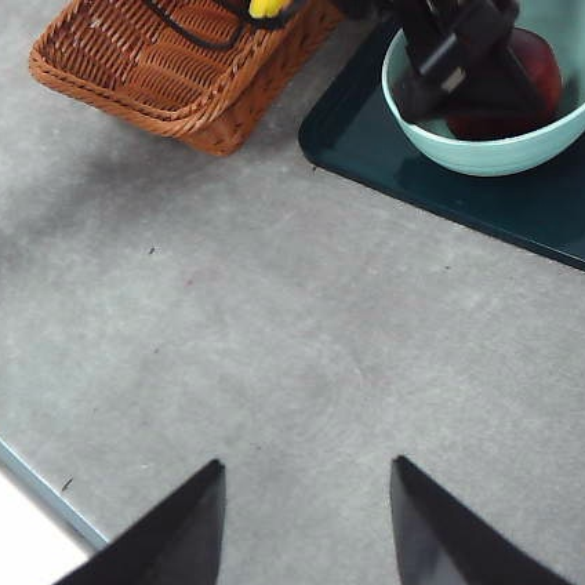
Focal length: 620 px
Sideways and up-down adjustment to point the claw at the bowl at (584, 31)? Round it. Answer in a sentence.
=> Aligning the claw with the bowl in the gripper frame takes 14 cm to the right and 10 cm up.
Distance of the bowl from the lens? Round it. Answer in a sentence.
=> By my estimate, the bowl is 33 cm from the camera.
